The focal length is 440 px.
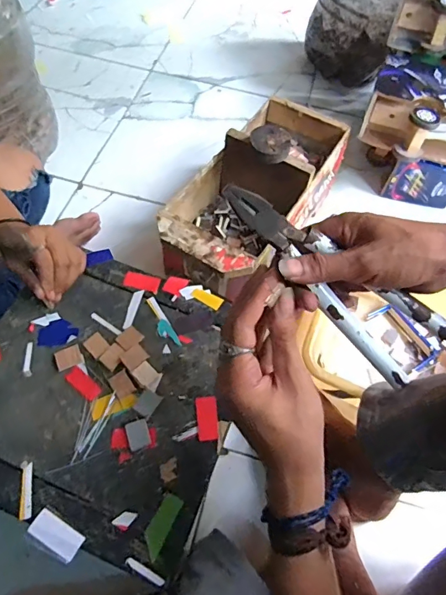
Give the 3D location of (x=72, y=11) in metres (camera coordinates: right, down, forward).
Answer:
(-0.403, -0.765, 1.109)

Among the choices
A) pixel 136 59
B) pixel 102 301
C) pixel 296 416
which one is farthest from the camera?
pixel 136 59

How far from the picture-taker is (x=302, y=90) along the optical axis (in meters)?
1.02

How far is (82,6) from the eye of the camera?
112.3 centimetres

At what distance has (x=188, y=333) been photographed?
1.642 feet

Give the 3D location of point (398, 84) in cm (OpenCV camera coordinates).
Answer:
(31.1, -37.7, 73.6)

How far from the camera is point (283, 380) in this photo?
1.077 ft

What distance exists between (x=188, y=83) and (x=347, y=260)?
0.88 metres

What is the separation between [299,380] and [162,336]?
0.21 m

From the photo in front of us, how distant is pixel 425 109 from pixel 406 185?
16.1 centimetres

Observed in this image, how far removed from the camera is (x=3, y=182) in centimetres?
60.5

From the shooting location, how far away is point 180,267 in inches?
27.88

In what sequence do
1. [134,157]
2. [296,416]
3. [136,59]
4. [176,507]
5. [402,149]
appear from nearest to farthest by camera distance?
[296,416] < [176,507] < [402,149] < [134,157] < [136,59]

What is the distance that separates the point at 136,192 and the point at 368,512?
25.86 inches

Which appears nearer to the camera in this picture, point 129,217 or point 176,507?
point 176,507

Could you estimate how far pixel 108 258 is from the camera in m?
0.54

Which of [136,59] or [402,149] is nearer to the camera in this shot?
[402,149]

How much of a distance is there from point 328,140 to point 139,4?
789 mm

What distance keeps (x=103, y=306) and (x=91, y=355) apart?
0.06 metres

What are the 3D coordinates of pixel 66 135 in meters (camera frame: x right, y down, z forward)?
(-0.338, -0.351, 0.921)

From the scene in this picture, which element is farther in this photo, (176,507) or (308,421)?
(176,507)

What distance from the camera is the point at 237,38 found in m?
1.10

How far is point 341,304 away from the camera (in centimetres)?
35.4
